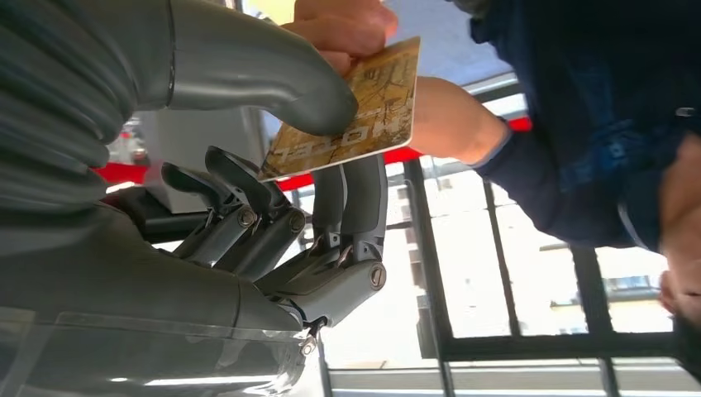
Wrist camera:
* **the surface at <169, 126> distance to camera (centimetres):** 68.7
